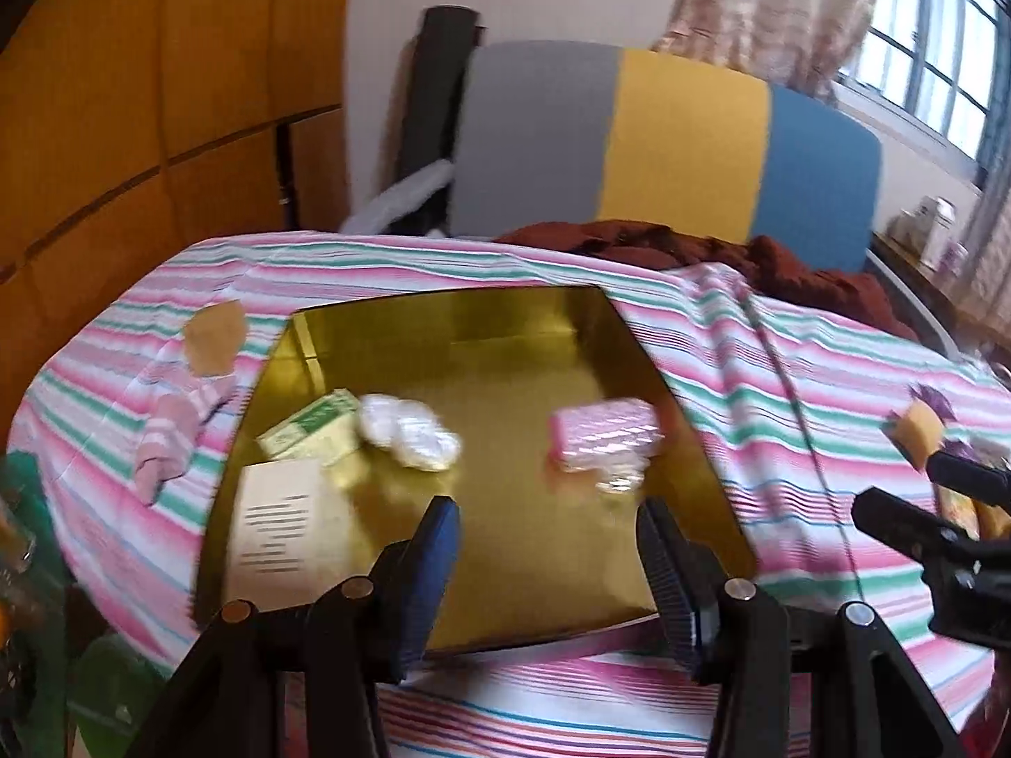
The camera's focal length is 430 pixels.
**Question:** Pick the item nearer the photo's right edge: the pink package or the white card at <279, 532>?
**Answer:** the pink package

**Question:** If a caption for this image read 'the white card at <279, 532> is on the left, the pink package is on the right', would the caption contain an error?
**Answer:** no

